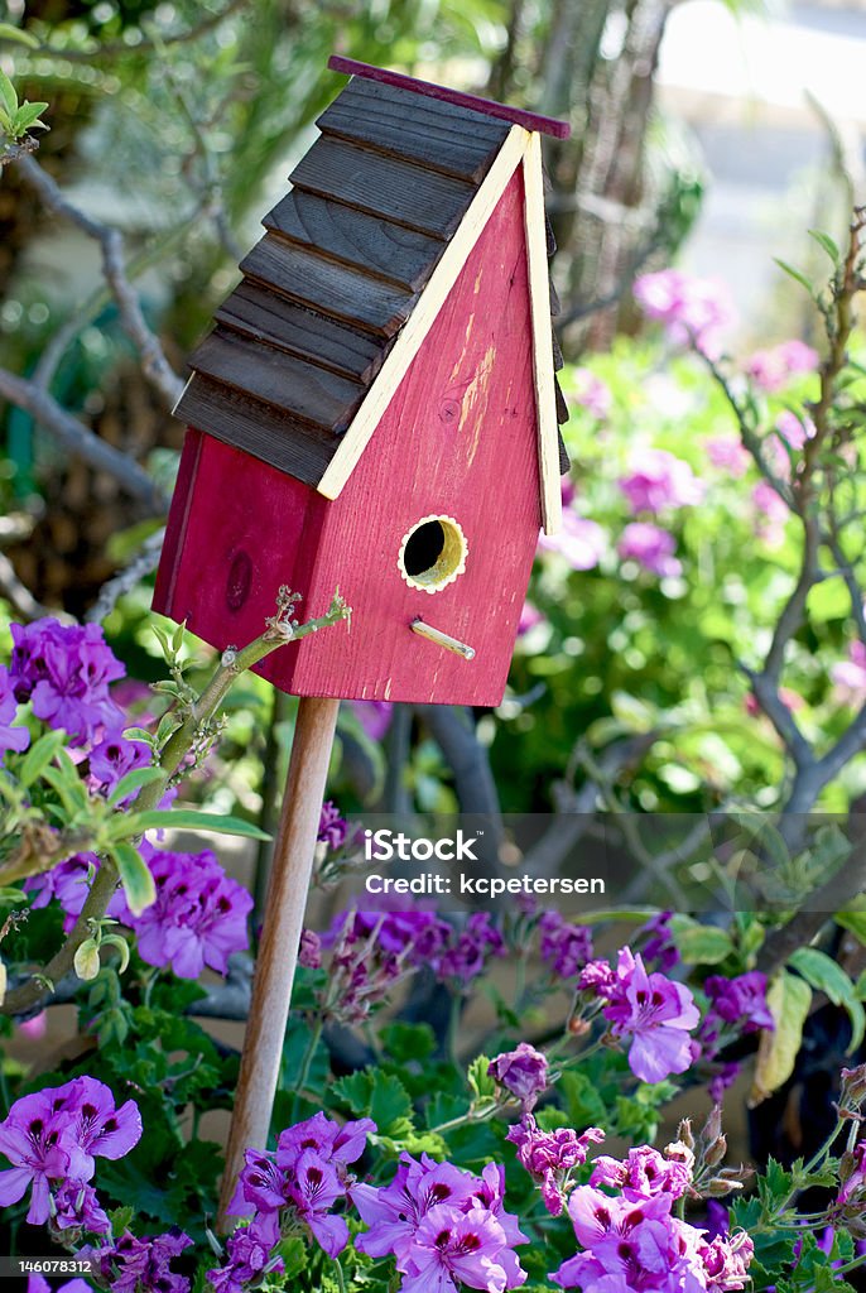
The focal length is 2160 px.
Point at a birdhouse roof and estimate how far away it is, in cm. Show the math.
Position in the image: (361, 275)
Endpoints: (260, 458), (466, 97)
Apparent size = √((466 - 260)² + (458 - 97)²) = 416 px
Physical size ≈ 15.9 cm
Distance from the camera = focal length × physical size / apparent size = 2160 × 15.9 / 416 = 82.6 cm
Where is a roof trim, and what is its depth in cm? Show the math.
Position in the image: (542, 340)
Endpoints: (534, 135), (553, 530)
Apparent size = √((553 - 534)² + (530 - 135)²) = 395 px
Physical size ≈ 15.6 cm
Distance from the camera = focal length × physical size / apparent size = 2160 × 15.6 / 395 = 85.3 cm
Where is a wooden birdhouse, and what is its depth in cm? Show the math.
Position in the image: (378, 405)
Endpoints: (331, 695), (429, 90)
Apparent size = √((429 - 331)² + (695 - 90)²) = 613 px
Physical size ≈ 23.9 cm
Distance from the camera = focal length × physical size / apparent size = 2160 × 23.9 / 613 = 84.2 cm
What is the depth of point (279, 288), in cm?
83.9
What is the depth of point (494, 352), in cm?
84.6
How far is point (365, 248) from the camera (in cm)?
82.3
